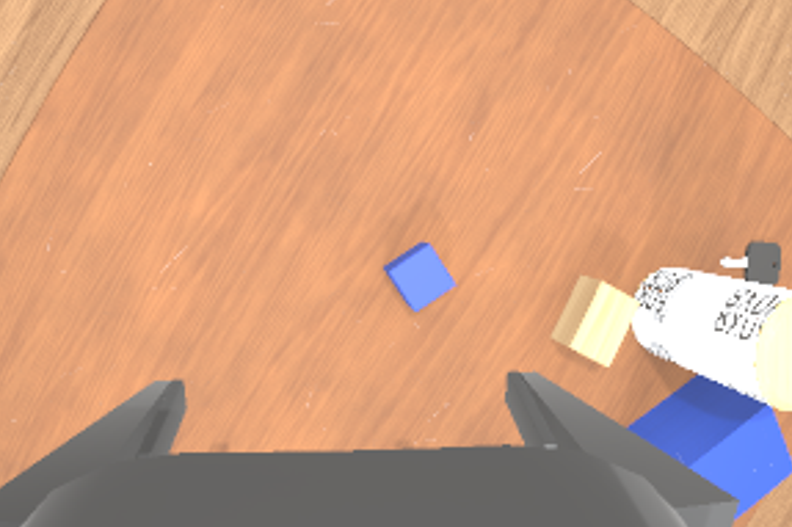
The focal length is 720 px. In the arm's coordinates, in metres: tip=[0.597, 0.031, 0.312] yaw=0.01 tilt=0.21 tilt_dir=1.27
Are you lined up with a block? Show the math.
Block: at (420, 277)
Going straight down, the gripper lands at: (313, 271)
Error right in the picture ≈ 0.053 m
Error up in the picture ≈ -0.003 m
Picture right, in the arm's axes = (cos(yaw), sin(yaw)) = (cos(0.01), sin(0.01)) = (1.000, 0.010)
Picture up, in the arm's axes = (-sin(yaw), cos(yaw)) = (-0.010, 1.000)
Move = error right × picture right + error up × picture up = 0.053 × (1.000, 0.010) + (-0.003) × (-0.010, 1.000) = (0.053, -0.002) m
New position = tip + move = (0.597, 0.031) + (0.053, -0.002) = (0.650, 0.029) m
Distance to move = √(0.053² + (-0.002)²) = 0.053 m
Lined up (within 0.02 m)? 0.053 ≥ 0.02, so no
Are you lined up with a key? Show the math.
Key: at (760, 263)
Going straight down, the gripper lands at: (313, 271)
Error right in the picture ≈ 0.277 m
Error up in the picture ≈ -0.001 m
Picture right, in the arm's axes = (cos(yaw), sin(yaw)) = (cos(0.01), sin(0.01)) = (1.000, 0.010)
Picture up, in the arm's axes = (-sin(yaw), cos(yaw)) = (-0.010, 1.000)
Move = error right × picture right + error up × picture up = 0.277 × (1.000, 0.010) + (-0.001) × (-0.010, 1.000) = (0.277, 0.002) m
New position = tip + move = (0.597, 0.031) + (0.277, 0.002) = (0.874, 0.033) m
Distance to move = √(0.277² + 0.002²) = 0.277 m
Lined up (within 0.02 m)? 0.277 ≥ 0.02, so no
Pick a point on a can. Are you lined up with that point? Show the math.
Can: at (740, 335)
Going straight down, the gripper lands at: (313, 271)
Error right in the picture ≈ 0.184 m
Error up in the picture ≈ -0.022 m
Picture right, in the arm's axes = (cos(yaw), sin(yaw)) = (cos(0.01), sin(0.01)) = (1.000, 0.010)
Picture up, in the arm's axes = (-sin(yaw), cos(yaw)) = (-0.010, 1.000)
Move = error right × picture right + error up × picture up = 0.184 × (1.000, 0.010) + (-0.022) × (-0.010, 1.000) = (0.184, -0.020) m
New position = tip + move = (0.597, 0.031) + (0.184, -0.020) = (0.781, 0.011) m
Distance to move = √(0.184² + (-0.020)²) = 0.185 m
Lined up (within 0.02 m)? 0.185 ≥ 0.02, so no
